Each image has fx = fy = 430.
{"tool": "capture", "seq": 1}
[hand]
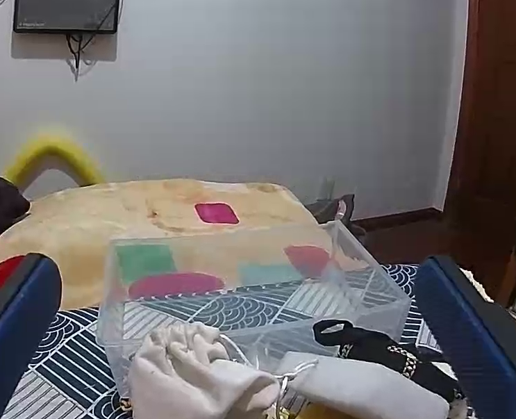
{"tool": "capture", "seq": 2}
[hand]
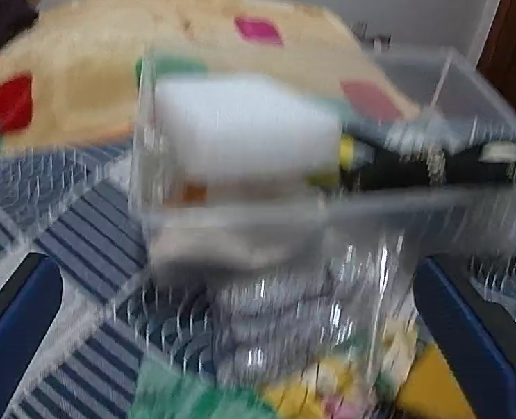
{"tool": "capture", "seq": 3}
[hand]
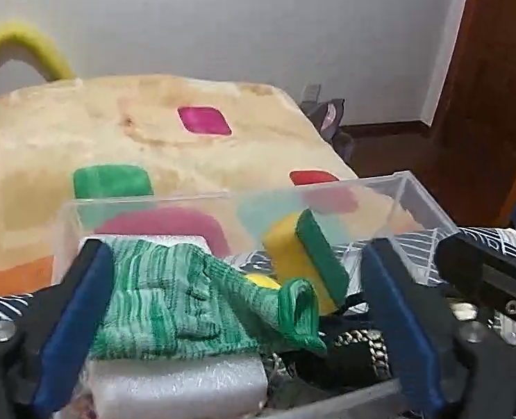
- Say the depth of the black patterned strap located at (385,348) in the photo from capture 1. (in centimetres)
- ~28.7 cm
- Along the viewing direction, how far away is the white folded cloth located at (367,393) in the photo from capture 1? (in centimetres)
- ~22.6 cm
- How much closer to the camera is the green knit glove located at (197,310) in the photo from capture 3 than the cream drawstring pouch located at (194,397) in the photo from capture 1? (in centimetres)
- 5.7 cm
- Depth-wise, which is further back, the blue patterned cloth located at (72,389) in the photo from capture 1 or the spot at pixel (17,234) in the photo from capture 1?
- The spot at pixel (17,234) in the photo from capture 1
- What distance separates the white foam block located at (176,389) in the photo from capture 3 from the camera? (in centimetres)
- ~17.1 cm
